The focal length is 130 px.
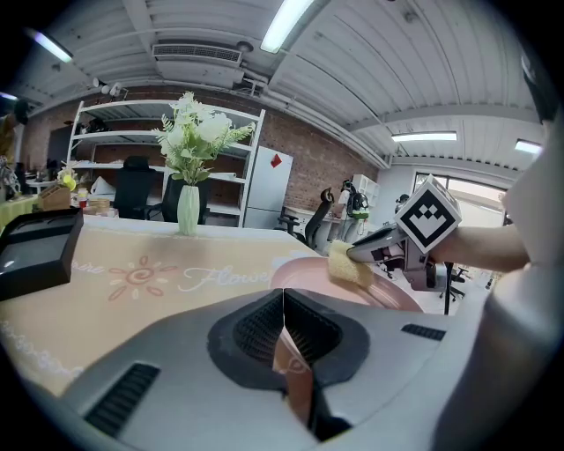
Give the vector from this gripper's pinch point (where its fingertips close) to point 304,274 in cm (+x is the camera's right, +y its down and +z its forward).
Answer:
(3.6, 4.2, 13.4)

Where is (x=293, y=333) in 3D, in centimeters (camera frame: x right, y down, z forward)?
(0.9, 8.2, 8.4)

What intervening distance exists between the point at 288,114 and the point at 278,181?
155.7 centimetres

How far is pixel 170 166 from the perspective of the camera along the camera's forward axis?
0.217m

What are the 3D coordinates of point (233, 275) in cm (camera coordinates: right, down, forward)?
(-8.2, 8.7, 21.4)

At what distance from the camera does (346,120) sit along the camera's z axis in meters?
2.291

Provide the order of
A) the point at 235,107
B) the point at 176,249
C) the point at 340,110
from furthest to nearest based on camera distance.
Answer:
the point at 340,110 > the point at 235,107 > the point at 176,249

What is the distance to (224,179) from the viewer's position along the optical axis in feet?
4.942

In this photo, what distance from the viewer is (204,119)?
0.568 feet

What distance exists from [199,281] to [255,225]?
1.717 metres

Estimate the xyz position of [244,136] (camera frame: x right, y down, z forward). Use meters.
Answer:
(-0.090, -0.215, 0.285)

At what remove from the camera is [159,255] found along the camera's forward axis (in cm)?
19.3

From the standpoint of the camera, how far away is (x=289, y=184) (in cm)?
256.2

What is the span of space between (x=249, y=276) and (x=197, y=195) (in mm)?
246

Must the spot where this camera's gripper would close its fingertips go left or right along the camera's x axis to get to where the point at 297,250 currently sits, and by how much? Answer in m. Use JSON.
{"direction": "right", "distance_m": 0.038}

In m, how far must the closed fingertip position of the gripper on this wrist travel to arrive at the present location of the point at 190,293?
0.141

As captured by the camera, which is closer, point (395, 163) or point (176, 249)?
point (176, 249)

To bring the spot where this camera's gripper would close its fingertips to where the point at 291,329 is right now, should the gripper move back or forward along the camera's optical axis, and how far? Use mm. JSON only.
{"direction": "back", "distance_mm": 22}

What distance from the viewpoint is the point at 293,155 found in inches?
95.42

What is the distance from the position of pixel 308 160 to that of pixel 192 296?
2.895 metres

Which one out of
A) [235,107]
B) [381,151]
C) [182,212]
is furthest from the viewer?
[381,151]

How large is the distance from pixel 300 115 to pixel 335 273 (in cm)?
278.1

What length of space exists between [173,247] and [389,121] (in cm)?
316.9

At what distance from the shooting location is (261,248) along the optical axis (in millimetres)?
341

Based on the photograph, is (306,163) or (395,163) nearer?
(306,163)

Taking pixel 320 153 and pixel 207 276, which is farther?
pixel 320 153

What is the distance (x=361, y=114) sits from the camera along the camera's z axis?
1.960 m
